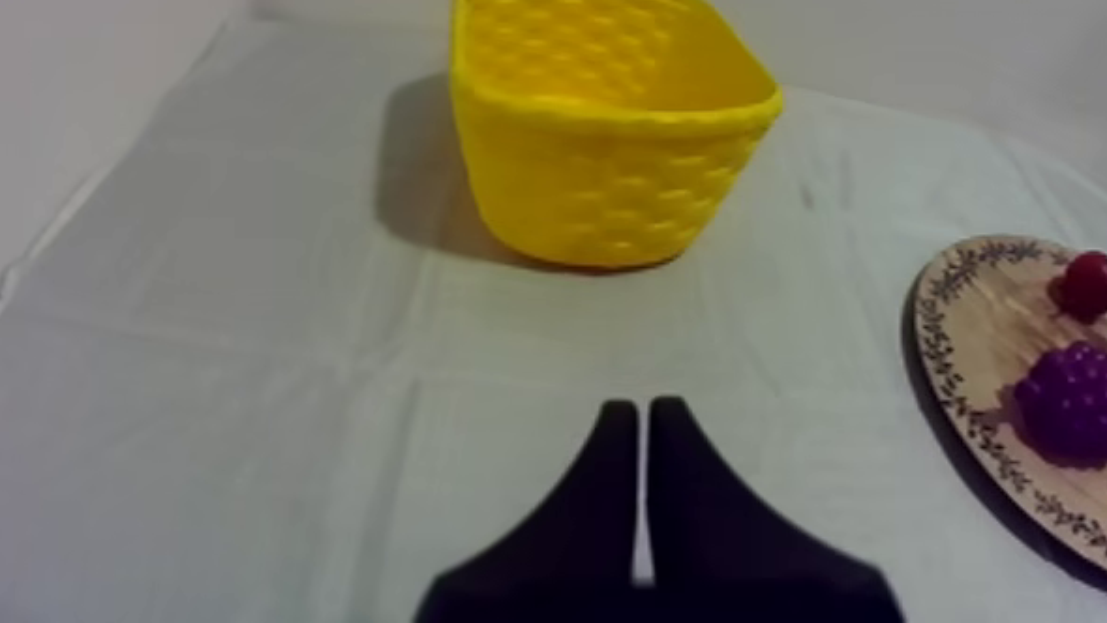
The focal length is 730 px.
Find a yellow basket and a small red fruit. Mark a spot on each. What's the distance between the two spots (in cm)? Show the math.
Yellow basket: at (635, 166), depth ≈ 37.6 cm
Small red fruit: at (1091, 286), depth ≈ 46.9 cm
Offset across the image ≈ 35.5 cm
Depth offset = 46.9 - 37.6 = 9.3 cm
Straight-line distance = sqrt(offset across the image^2 + depth offset^2) = sqrt(35.5^2 + 9.3^2) = 36.7 cm
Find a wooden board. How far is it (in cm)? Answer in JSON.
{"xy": [989, 323], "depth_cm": 45.9}
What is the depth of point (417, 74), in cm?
59.2
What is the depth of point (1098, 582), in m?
0.31
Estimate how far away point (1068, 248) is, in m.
0.57
